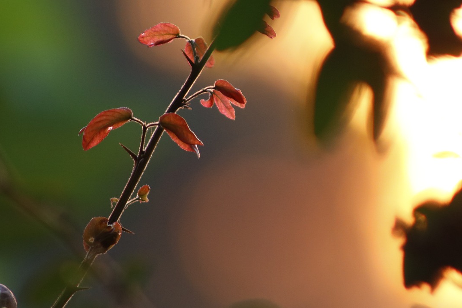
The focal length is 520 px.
Looking at this picture, how long is the curled dry leaf at (104, 125)? No need to be exact.
2 centimetres
depth of the curled dry leaf at (104, 125)
No need to be exact.
18 centimetres
